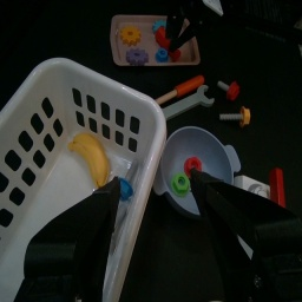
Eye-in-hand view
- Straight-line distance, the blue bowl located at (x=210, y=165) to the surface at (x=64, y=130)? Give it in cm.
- 28.5 cm
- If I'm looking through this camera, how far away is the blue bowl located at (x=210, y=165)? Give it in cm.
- 35.9 cm
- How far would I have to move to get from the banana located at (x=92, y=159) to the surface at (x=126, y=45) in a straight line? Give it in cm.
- 26.9 cm
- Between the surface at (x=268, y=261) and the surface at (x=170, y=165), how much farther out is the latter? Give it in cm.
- 29.0 cm
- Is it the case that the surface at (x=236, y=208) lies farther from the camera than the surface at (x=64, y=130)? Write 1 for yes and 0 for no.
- 0
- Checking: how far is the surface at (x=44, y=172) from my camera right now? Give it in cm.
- 32.2 cm
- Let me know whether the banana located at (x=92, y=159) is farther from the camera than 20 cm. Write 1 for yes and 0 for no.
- 1
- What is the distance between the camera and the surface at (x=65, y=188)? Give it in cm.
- 32.7 cm
